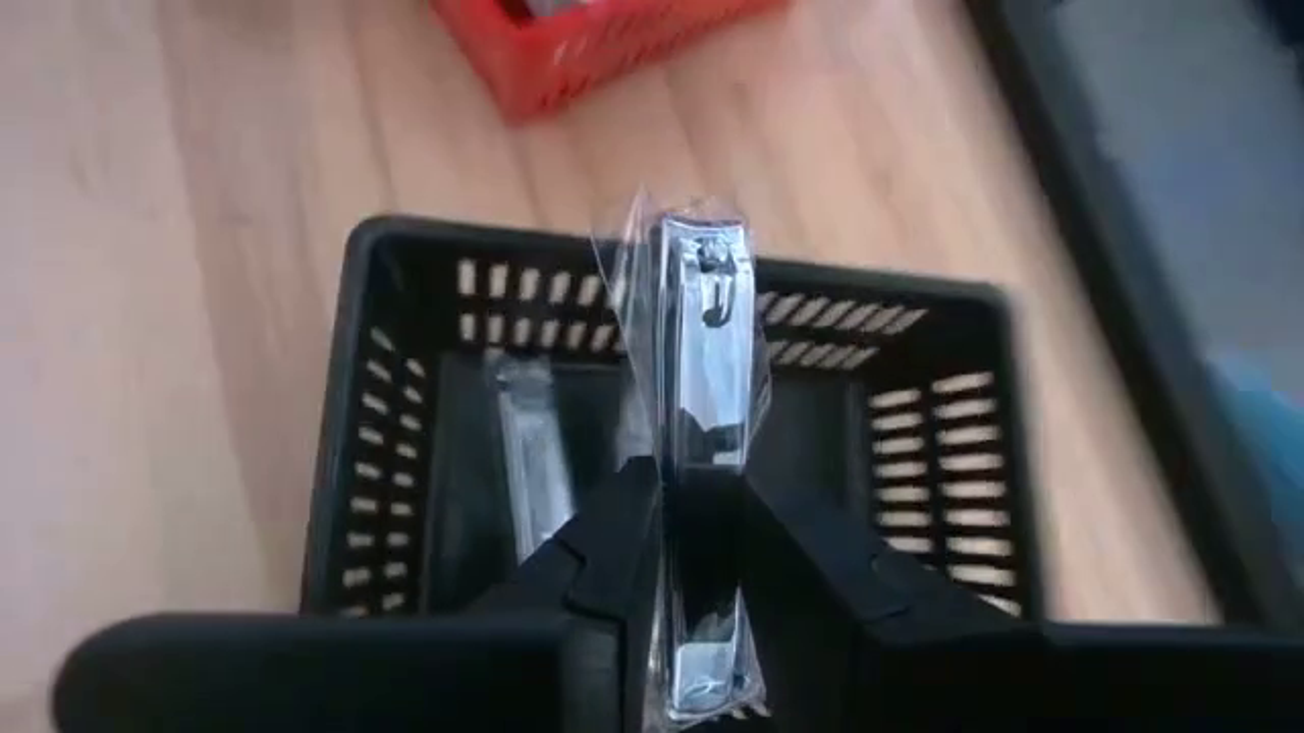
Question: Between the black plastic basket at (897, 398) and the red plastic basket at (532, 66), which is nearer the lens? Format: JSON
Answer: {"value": "red plastic basket"}

